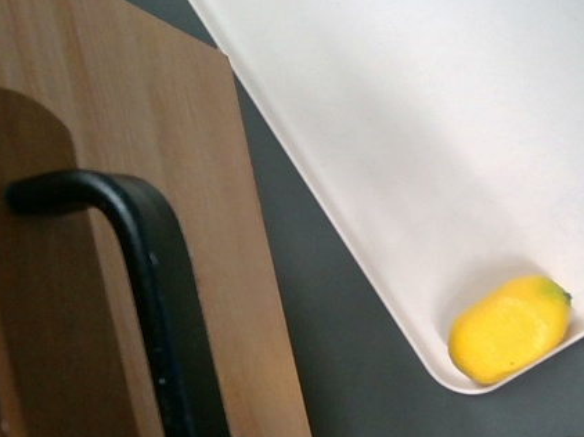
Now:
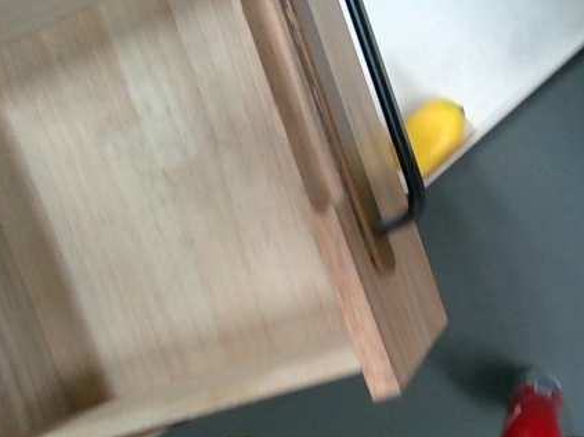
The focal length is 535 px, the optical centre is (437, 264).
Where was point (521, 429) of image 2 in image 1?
out of view
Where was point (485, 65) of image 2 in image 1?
out of view
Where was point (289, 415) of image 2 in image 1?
out of view
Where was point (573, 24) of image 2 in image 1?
out of view
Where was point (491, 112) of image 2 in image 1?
out of view
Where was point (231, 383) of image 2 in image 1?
out of view
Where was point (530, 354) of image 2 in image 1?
out of view
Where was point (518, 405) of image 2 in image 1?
out of view
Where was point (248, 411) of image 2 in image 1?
out of view
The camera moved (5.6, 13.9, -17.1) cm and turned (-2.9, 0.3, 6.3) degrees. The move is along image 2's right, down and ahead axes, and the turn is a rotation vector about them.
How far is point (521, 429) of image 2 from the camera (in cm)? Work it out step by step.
Same point in image 1: out of view, so can't triangulate
Estimated depth ≈ 43.5 cm
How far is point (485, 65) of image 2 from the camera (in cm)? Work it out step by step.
Same point in image 1: out of view, so can't triangulate
Estimated depth ≈ 50.7 cm
